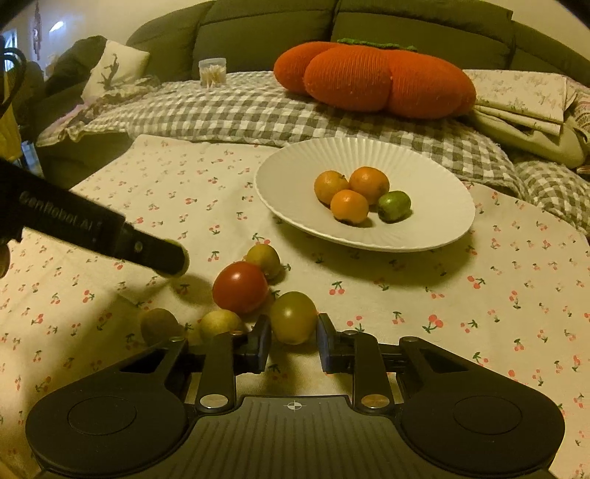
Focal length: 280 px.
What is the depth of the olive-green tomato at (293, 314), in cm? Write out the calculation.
Real size ~ 2.8 cm
Opposite edges: (287, 292), (301, 343)
Apparent size = sqrt((301 - 287)**2 + (343 - 292)**2) = 53 px
Depth = focal length * real size / apparent size = 280 * 2.8 / 53 = 14.8 cm
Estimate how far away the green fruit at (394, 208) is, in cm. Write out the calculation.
Real size ~ 2.9 cm
Opposite edges: (390, 191), (397, 221)
Apparent size = sqrt((397 - 390)**2 + (221 - 191)**2) = 31 px
Depth = focal length * real size / apparent size = 280 * 2.9 / 31 = 26.2 cm
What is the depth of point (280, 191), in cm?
25.3
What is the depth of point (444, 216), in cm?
22.7
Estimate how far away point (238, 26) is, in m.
0.763
